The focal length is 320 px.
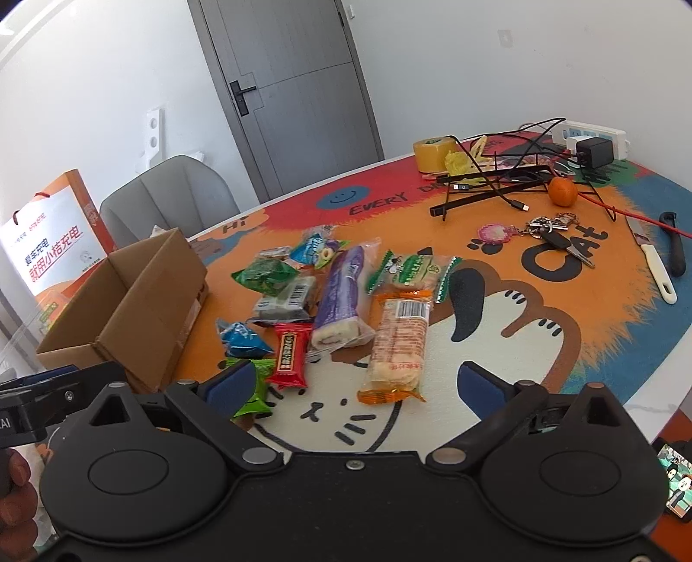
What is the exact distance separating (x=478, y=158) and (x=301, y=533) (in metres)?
0.533

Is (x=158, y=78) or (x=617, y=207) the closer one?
(x=617, y=207)

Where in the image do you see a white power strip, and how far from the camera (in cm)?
(598, 134), 39.7 cm

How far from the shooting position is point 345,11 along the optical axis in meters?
1.429

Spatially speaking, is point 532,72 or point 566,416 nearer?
point 566,416

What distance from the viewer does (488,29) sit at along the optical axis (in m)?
0.637

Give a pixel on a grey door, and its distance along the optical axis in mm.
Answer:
[294, 87], 1667 mm

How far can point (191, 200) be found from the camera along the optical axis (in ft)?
3.192

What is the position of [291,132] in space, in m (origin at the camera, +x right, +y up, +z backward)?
(-0.394, 0.942, -1.814)

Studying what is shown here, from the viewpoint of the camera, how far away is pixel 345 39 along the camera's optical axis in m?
1.571

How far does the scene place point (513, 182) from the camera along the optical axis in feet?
1.434

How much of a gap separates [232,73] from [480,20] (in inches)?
57.90

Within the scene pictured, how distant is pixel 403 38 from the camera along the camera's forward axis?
1080 millimetres

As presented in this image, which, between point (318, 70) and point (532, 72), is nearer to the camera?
point (532, 72)

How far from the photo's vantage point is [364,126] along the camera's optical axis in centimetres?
191.8

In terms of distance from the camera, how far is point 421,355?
221mm

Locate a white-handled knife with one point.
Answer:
(652,259)

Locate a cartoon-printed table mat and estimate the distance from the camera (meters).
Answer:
[540,328], 0.231 meters

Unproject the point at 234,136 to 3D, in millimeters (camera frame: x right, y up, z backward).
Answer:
(-732, 902, -1722)

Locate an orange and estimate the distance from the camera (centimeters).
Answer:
[562, 191], 34.1 centimeters

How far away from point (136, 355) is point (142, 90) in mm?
1986

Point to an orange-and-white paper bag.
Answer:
(47, 241)

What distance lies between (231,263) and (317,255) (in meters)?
0.193
